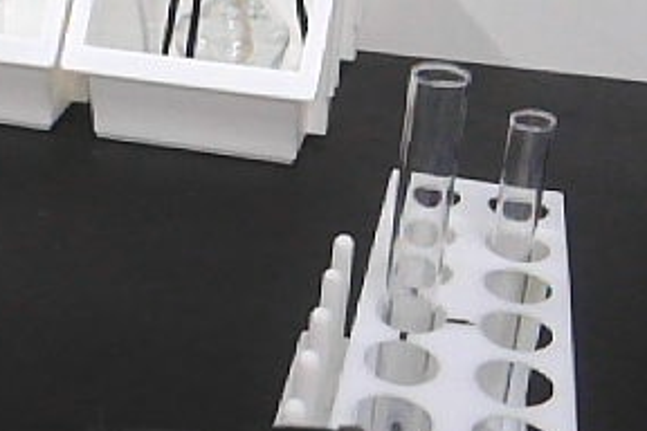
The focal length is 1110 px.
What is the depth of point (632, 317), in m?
0.549
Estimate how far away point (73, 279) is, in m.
0.560
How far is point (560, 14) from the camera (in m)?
0.810
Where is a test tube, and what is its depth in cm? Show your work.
Pixel: (529, 126)
Opposite edges: (508, 259), (535, 109)
Size in pixels = sqrt((535 - 508)^2 + (259 - 109)^2) = 152 px
Physical size: about 5.5 cm
Depth = focal length * physical size / size in pixels = 1110 * 5.5 / 152 = 40.2 cm
